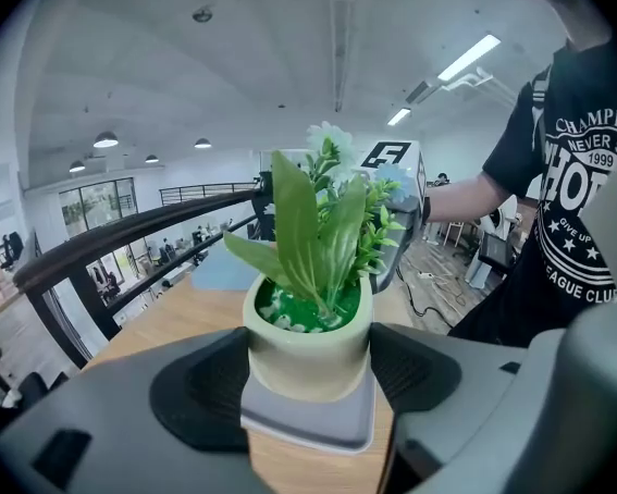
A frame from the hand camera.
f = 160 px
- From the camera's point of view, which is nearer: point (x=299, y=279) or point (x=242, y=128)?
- Looks like point (x=299, y=279).
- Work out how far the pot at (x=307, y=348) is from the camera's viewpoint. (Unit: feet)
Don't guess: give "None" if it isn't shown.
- Around 0.2 ft.
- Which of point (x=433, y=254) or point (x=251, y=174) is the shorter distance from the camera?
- point (x=433, y=254)
